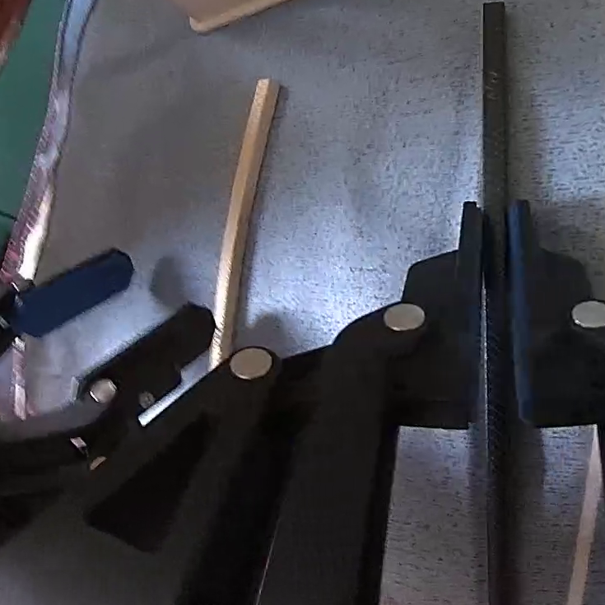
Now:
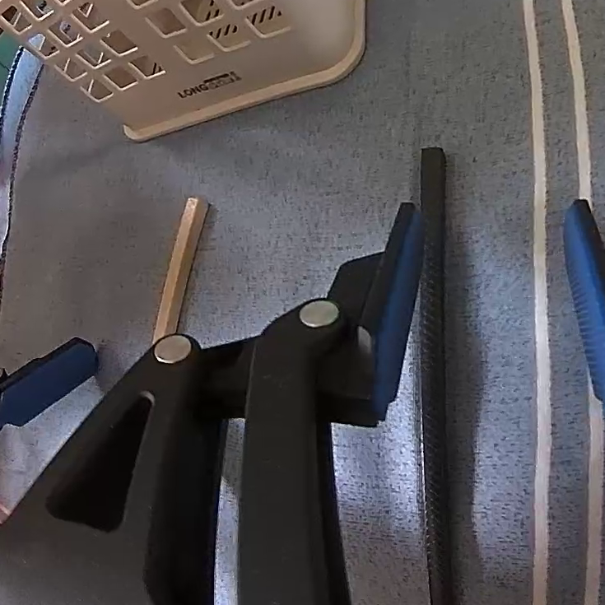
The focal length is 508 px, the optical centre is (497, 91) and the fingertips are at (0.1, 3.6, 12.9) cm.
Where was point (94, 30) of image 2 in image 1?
out of view
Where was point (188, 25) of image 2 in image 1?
out of view
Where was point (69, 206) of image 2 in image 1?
[130, 102]
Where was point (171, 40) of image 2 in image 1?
out of view
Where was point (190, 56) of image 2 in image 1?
out of view
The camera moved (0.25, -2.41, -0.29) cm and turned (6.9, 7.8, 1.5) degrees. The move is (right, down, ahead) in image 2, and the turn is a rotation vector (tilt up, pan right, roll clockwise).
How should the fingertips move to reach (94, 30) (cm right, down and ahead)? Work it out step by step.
In image 1: out of view, so can't triangulate
Depth by eye ≈ 14.6 cm
Right of the camera ≈ -15.3 cm
Down from the camera ≈ -2.3 cm
From the fingertips = (right, down, depth) - fingertips = (-15.3, -2.3, 14.6) - (0.1, 3.6, 12.9) = (-15.4, -5.9, 1.7) cm
Between the fingers? no
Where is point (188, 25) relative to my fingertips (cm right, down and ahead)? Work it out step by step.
In image 1: out of view, so can't triangulate
Depth by eye ≈ 15.6 cm
Right of the camera ≈ -11.1 cm
Down from the camera ≈ -2.4 cm
From the fingertips = (right, down, depth) - fingertips = (-11.1, -2.4, 15.6) - (0.1, 3.6, 12.9) = (-11.2, -6.0, 2.7) cm
Between the fingers? no
